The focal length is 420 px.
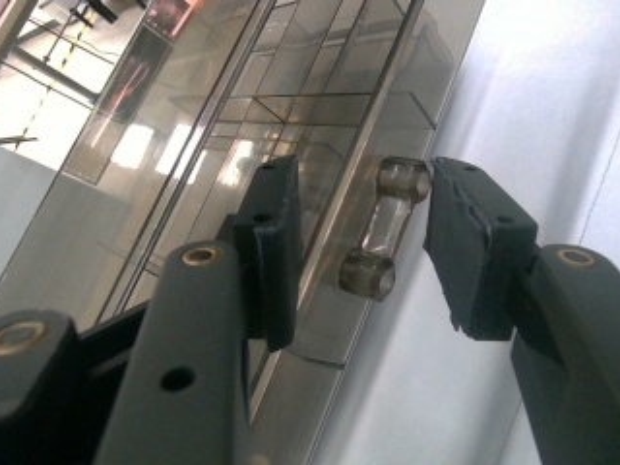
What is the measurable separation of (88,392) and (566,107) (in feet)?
0.618

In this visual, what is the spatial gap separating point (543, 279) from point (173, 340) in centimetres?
6.3

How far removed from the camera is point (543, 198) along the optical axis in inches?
6.30

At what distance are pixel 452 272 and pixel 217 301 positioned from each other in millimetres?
55

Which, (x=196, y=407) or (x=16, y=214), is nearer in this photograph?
(x=196, y=407)

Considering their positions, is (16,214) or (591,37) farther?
(16,214)

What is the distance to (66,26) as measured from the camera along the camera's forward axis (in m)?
2.802

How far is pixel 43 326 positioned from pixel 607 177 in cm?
17.4

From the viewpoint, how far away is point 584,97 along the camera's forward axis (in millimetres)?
163

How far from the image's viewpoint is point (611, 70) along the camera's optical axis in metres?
0.160

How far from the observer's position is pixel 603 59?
0.537 ft

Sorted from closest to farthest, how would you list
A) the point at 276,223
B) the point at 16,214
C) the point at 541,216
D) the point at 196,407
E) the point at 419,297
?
the point at 196,407
the point at 276,223
the point at 541,216
the point at 419,297
the point at 16,214

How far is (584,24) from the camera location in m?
0.175

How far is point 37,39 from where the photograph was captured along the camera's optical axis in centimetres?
287.3

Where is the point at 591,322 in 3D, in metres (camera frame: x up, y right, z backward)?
(-0.014, 0.043, -0.060)

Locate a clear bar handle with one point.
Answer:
(386, 227)

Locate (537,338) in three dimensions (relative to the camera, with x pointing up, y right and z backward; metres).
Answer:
(-0.019, 0.041, -0.072)

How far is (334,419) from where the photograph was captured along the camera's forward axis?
0.600 feet

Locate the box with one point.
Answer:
(247, 146)
